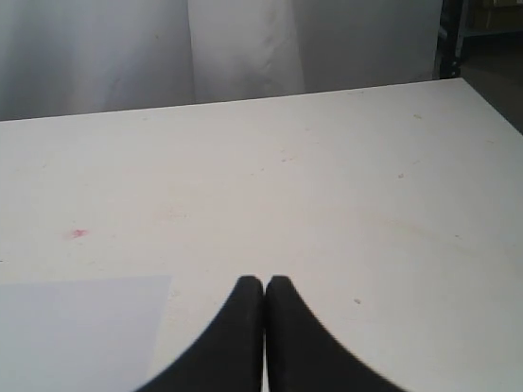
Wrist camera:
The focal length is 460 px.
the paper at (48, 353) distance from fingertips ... 0.265 meters
